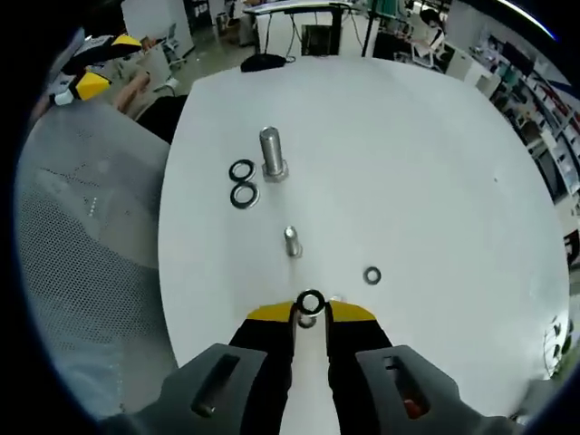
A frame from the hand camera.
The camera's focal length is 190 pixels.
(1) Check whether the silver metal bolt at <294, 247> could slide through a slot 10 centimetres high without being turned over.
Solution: yes
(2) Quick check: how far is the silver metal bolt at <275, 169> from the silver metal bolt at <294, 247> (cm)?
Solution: 9.1 centimetres
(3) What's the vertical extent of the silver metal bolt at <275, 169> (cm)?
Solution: 6.8 centimetres
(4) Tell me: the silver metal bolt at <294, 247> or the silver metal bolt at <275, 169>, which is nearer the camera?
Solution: the silver metal bolt at <294, 247>
